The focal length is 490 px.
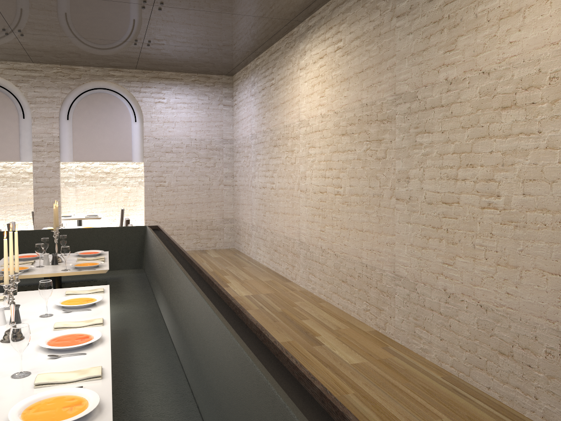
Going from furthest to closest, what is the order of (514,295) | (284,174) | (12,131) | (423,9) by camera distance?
(12,131), (284,174), (423,9), (514,295)

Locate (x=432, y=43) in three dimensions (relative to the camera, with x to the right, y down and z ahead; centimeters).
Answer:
(133, -146, 421)

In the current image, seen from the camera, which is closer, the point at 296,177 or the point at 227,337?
the point at 227,337

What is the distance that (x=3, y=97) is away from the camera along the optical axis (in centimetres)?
941

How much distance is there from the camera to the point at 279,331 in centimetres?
527

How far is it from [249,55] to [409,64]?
4.96 metres

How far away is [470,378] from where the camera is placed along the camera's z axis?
394 cm

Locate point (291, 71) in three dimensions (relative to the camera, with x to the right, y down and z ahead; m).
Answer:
(0.17, -2.13, 7.41)

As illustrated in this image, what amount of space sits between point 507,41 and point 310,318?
3587 millimetres

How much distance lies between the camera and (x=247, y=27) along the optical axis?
7186 mm

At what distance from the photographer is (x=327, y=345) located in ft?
15.9

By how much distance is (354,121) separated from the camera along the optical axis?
560 cm

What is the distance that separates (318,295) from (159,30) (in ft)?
15.0

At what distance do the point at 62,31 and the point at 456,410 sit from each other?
7244 mm

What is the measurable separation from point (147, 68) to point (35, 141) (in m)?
2.64

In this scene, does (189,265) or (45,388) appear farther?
(189,265)

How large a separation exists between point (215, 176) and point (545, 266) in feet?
27.3

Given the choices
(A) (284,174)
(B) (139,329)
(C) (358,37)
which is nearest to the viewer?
(B) (139,329)

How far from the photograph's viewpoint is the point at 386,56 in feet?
16.1

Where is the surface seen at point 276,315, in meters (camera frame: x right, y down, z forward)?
(-0.05, 1.24, 5.84)

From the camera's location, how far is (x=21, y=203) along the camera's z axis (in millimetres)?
10924

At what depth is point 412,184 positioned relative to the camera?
4.57 m

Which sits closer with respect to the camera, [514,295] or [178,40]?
[514,295]
